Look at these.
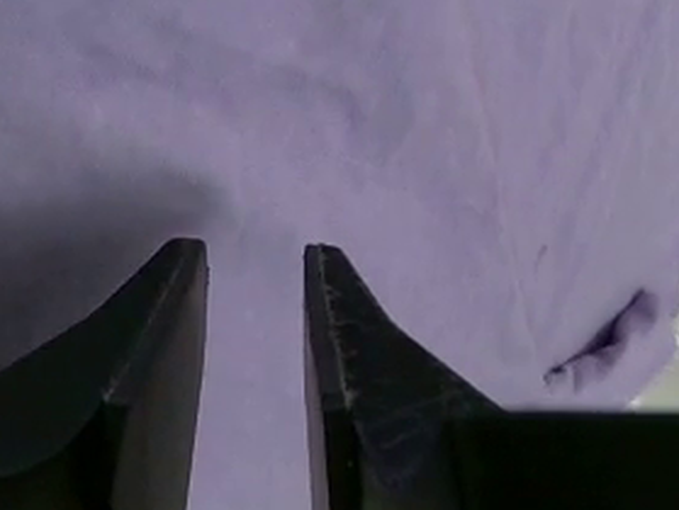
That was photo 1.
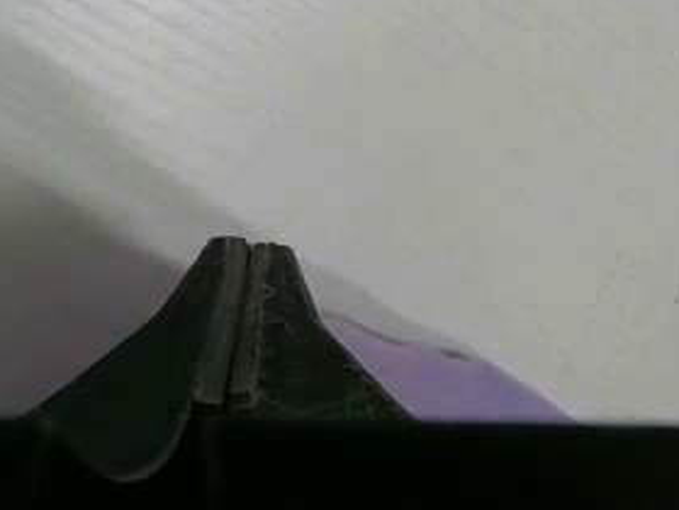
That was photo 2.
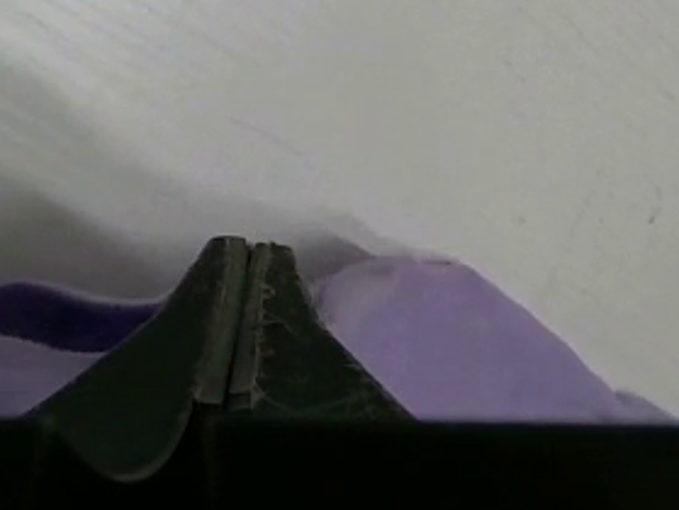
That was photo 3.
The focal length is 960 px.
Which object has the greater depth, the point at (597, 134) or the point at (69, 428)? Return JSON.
{"answer": "point at (597, 134)"}
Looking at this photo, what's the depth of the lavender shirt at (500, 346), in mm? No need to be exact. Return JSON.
{"answer_mm": 274}
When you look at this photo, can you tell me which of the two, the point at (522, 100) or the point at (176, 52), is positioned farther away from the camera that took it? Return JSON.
{"answer": "point at (522, 100)"}
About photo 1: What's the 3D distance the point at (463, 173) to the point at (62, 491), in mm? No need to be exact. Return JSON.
{"answer_mm": 194}
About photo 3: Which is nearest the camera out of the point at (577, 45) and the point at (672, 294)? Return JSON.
{"answer": "point at (577, 45)"}
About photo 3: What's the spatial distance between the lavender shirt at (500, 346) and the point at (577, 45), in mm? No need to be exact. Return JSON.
{"answer_mm": 86}
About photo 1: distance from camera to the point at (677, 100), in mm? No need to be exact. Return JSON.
{"answer_mm": 446}
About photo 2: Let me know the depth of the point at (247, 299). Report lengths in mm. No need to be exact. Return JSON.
{"answer_mm": 116}
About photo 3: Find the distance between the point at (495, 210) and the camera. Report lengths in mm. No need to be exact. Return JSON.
{"answer_mm": 261}
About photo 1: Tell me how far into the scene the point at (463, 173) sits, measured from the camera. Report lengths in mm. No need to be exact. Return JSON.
{"answer_mm": 254}
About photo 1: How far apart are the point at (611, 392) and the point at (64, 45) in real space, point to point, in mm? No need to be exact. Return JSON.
{"answer_mm": 480}
